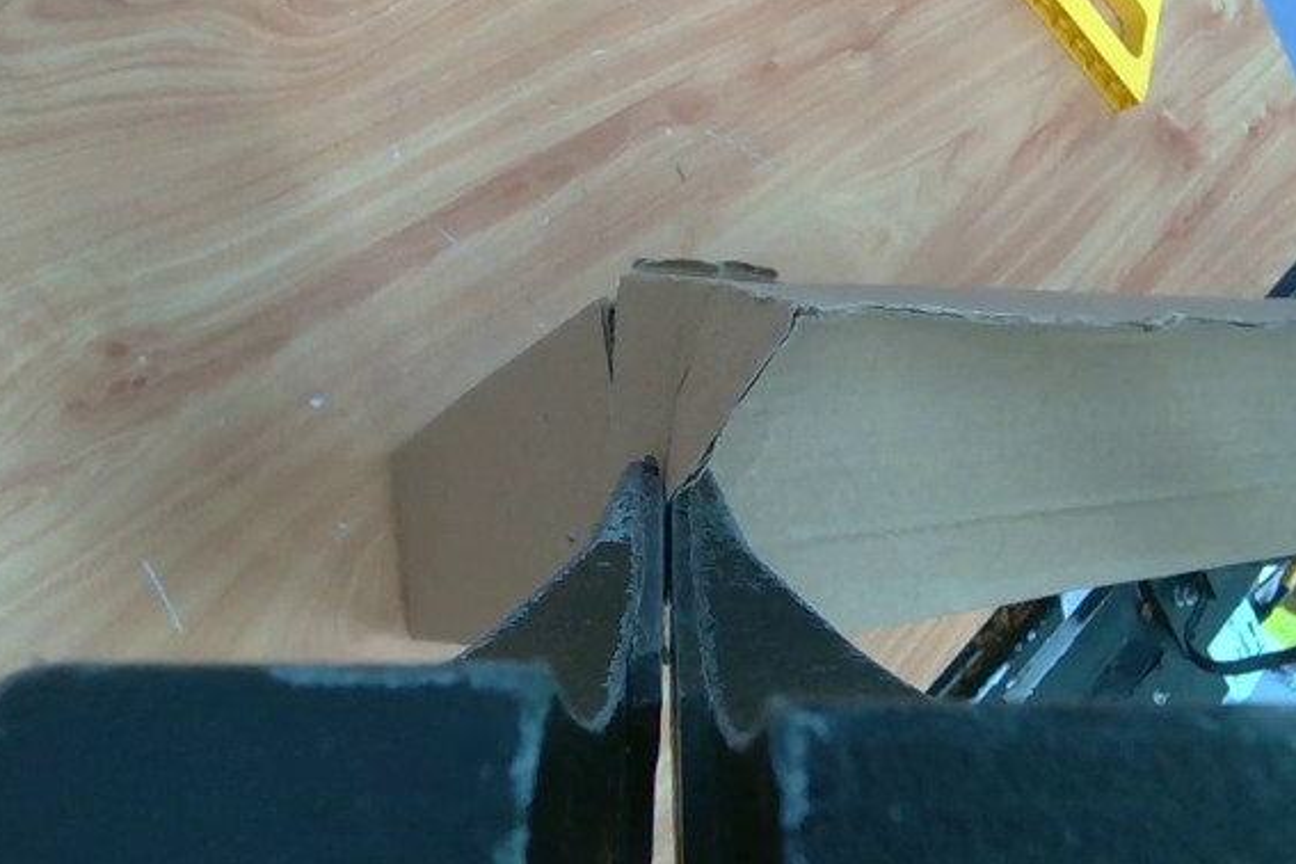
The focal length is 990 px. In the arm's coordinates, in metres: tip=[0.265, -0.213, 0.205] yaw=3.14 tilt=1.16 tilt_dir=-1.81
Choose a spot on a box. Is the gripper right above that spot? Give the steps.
Box: pixel (979, 449)
Where the gripper would land: (380, 528)
Gap right in the image ≈ 0.076 m
Gap up in the image ≈ 0.011 m
Image right, in the arm's axes = (cos(yaw), sin(yaw)) = (cos(3.14), sin(3.14)) = (-1.000, 0.002)
Image up, in the arm's axes = (-sin(yaw), cos(yaw)) = (-0.002, -1.000)
Move = gap right * image right + gap up * image up = 0.076 * (-1.000, 0.002) + 0.011 * (-0.002, -1.000) = (-0.076, -0.011) m
Target = tip + move = (0.265, -0.213) + (-0.076, -0.011) = (0.189, -0.224) m
Length of the move = sqrt((-0.076)^2 + (-0.011)^2) = 0.077 m
Lined up (within 0.02 m)? 0.077 >= 0.02, so no
